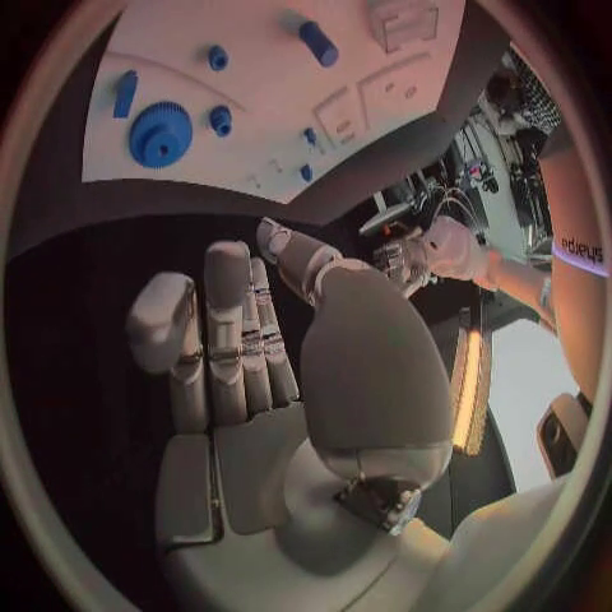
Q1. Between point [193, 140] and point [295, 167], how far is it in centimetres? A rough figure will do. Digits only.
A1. 19

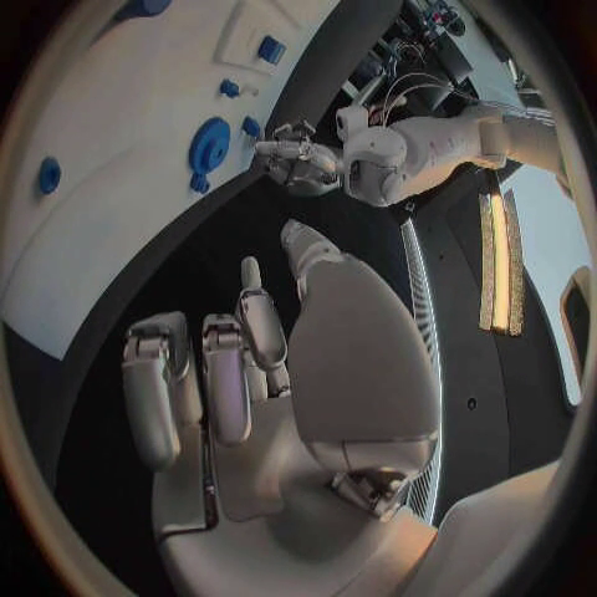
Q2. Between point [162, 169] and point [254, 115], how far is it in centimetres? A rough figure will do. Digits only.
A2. 16

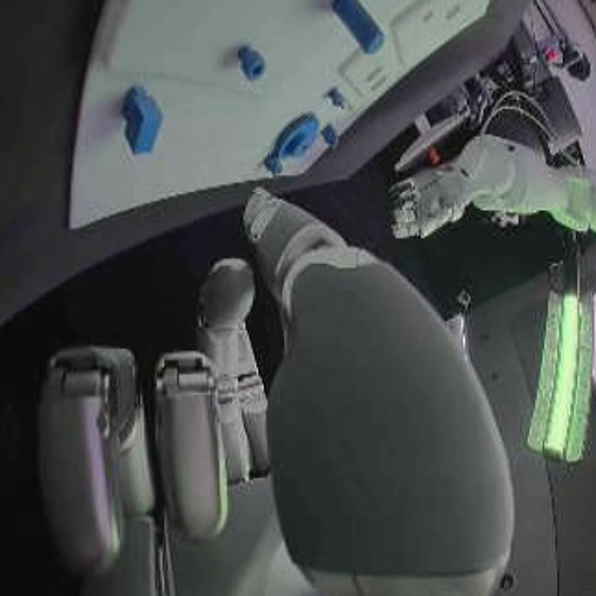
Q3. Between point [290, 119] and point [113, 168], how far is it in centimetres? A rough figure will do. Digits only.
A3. 19

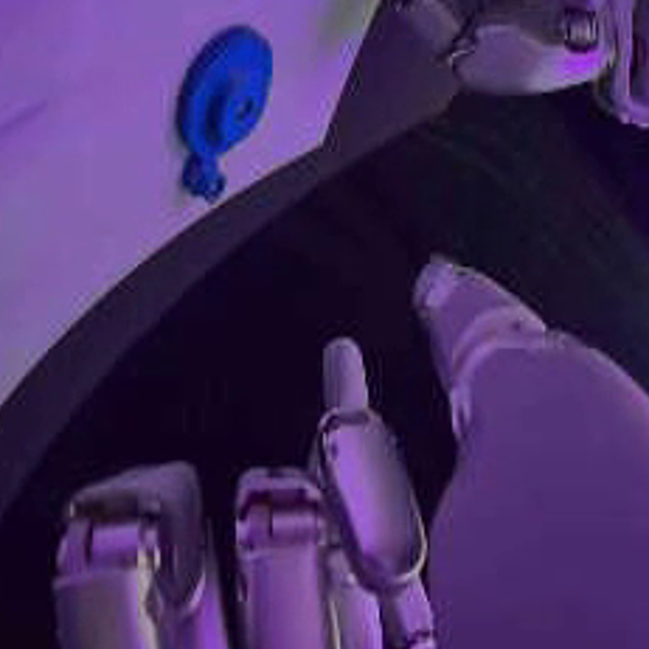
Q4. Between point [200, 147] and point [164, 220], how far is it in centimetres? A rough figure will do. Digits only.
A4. 5

